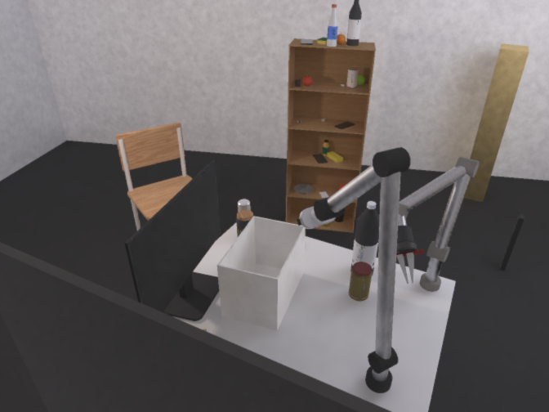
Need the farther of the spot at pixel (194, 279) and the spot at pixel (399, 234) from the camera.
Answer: the spot at pixel (194, 279)
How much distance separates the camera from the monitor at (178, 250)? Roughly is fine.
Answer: 4 feet
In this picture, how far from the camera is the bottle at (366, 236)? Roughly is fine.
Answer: 5 feet
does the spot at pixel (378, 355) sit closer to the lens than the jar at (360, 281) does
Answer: yes
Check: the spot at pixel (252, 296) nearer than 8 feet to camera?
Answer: yes
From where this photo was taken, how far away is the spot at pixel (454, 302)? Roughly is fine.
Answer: 8 feet
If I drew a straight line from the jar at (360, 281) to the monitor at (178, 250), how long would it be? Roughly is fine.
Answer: 2 feet
